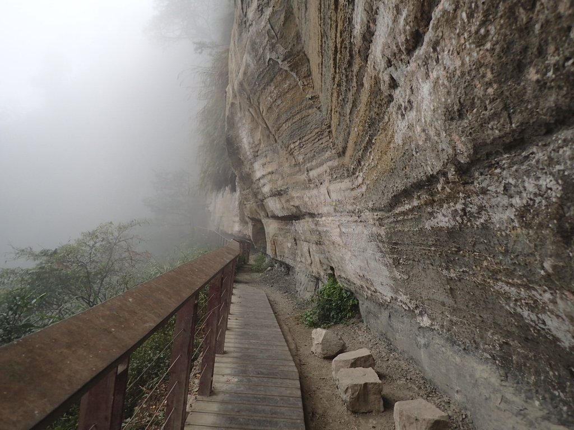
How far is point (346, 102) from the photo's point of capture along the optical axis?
2.77 m

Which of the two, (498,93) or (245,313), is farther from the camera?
(245,313)

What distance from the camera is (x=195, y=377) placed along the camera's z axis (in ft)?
10.4

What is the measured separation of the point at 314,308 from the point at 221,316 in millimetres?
2258

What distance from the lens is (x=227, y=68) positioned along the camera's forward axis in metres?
10.9

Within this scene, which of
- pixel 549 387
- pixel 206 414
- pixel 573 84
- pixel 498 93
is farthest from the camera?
pixel 206 414

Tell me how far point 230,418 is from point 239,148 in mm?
7077

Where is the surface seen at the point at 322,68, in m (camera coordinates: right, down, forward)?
(0.38, -1.60, 3.16)

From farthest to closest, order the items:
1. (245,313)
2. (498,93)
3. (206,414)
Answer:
(245,313) > (206,414) > (498,93)

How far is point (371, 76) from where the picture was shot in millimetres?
2094

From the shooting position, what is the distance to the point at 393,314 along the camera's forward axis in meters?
3.56

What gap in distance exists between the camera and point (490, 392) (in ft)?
6.70

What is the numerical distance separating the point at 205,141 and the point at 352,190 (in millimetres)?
11813

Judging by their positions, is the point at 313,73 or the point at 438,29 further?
the point at 313,73

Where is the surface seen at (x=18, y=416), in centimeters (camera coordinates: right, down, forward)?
(-45, 34, 48)

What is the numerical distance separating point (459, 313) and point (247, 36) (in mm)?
5391

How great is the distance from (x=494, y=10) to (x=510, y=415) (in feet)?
7.62

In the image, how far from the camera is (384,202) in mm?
2650

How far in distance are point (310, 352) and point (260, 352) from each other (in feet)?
2.45

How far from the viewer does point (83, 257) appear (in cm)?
1004

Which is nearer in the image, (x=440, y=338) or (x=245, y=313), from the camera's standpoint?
(x=440, y=338)

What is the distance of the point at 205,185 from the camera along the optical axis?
15.3m

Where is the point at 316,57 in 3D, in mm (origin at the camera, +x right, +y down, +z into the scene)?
(329, -1756, 3240)
